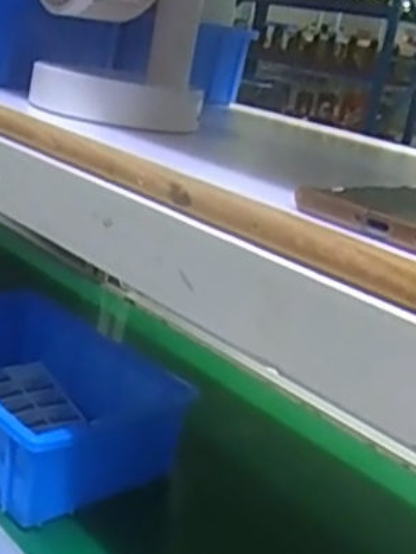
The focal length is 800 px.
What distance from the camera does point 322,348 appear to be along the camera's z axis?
0.915 feet

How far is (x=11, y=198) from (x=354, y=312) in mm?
223

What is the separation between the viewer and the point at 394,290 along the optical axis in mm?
261

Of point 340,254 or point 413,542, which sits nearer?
point 340,254

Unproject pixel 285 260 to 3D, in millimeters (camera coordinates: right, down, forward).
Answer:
(27, -6, 288)

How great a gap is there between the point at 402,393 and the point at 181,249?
107 millimetres

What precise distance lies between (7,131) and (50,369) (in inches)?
9.50

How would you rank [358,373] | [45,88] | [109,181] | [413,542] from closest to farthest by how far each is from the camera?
1. [358,373]
2. [109,181]
3. [45,88]
4. [413,542]

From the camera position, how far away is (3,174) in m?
0.42

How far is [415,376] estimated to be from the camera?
0.26m

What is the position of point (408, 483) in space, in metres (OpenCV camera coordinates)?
(0.141, 0.146, 0.600)

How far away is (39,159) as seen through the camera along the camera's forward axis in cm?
39.7

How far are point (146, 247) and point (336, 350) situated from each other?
0.328 ft

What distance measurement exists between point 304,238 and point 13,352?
37.4 centimetres

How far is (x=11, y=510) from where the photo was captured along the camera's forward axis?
18.60 inches

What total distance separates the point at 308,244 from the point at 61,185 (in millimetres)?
151

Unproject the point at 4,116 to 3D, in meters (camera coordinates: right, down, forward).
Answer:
(-0.109, -0.086, 0.420)

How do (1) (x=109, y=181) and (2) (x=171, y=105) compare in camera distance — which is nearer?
(1) (x=109, y=181)

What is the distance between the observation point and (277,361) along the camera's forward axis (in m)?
0.29

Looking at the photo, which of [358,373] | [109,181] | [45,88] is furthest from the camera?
[45,88]

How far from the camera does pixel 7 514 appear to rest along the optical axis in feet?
1.54

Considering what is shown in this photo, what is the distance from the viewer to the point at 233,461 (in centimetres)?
61.8

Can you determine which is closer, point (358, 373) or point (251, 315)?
point (358, 373)
